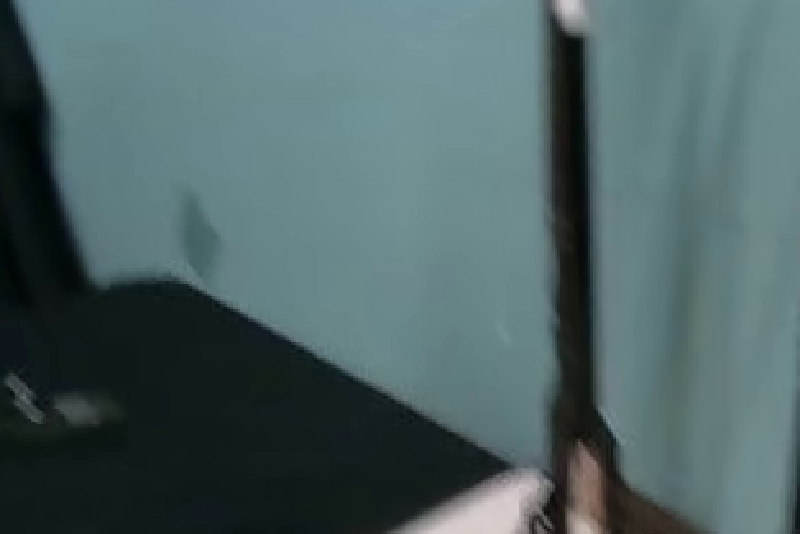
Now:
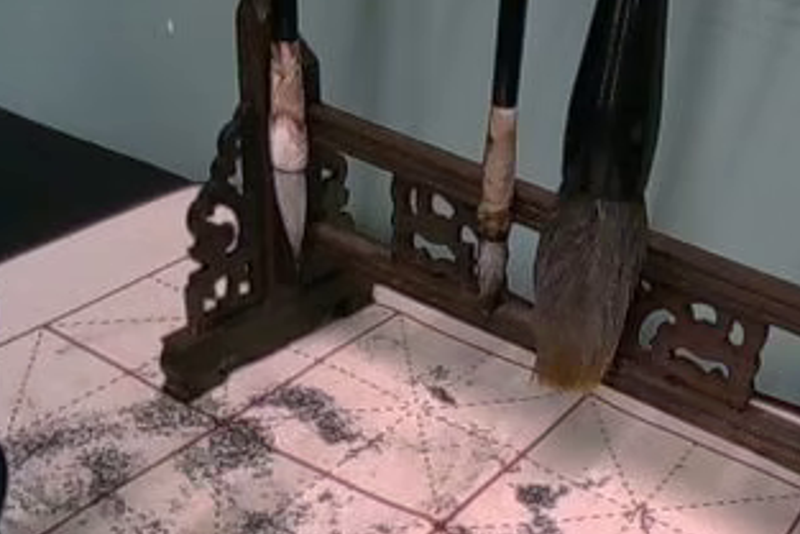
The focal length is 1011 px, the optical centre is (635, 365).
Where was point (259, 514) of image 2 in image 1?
out of view
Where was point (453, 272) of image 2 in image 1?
out of view
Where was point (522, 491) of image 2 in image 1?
out of view
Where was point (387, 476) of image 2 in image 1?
out of view
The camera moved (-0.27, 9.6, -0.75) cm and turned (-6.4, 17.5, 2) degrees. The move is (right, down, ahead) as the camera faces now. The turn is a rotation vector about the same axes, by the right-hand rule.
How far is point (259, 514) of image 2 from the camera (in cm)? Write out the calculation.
Same point in image 1: out of view, so can't triangulate
Depth ≈ 33.4 cm
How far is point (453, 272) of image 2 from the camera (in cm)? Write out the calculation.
Same point in image 1: out of view, so can't triangulate
Depth ≈ 35.2 cm
